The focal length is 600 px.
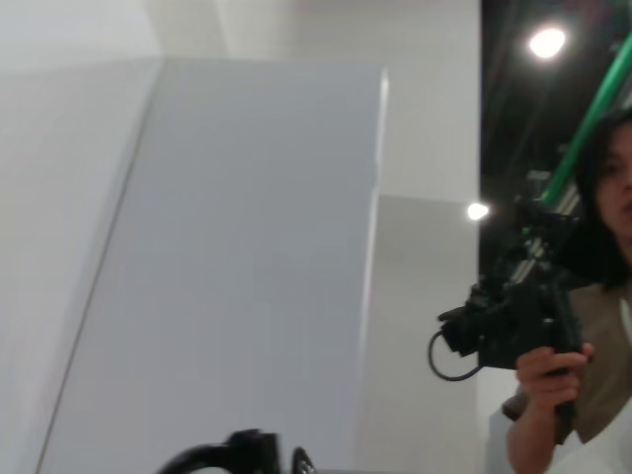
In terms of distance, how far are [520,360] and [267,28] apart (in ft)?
5.186

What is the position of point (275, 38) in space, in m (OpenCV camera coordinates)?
(-0.122, -0.713, 2.134)

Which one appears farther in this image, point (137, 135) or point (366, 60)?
point (366, 60)

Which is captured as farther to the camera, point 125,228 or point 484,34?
point 484,34

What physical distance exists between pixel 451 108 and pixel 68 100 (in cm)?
155.6

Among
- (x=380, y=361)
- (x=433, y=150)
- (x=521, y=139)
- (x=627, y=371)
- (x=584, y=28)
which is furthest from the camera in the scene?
(x=521, y=139)

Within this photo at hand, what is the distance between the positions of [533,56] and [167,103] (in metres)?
2.877

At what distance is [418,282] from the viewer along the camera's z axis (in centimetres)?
179.8

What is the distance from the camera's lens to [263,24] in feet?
6.399

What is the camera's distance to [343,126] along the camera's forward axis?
1.014 meters

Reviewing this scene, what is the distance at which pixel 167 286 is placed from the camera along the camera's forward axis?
0.898 m

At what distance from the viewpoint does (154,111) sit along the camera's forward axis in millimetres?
1042

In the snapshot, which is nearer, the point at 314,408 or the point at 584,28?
the point at 314,408

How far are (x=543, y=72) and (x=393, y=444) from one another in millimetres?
2645

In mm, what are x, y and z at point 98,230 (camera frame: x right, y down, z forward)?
(-317, -14, 910)

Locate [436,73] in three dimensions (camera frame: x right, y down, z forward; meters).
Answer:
(0.457, -0.597, 2.171)

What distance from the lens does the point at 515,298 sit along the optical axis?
2.490 ft

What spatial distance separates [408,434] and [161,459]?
94.9 centimetres

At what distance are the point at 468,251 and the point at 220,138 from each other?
1.068 metres

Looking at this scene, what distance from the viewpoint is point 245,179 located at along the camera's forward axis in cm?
97.6

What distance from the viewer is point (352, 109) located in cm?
102.9

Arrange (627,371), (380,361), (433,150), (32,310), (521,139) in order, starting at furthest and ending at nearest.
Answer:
(521,139), (433,150), (380,361), (627,371), (32,310)

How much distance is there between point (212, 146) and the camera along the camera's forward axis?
100.6cm
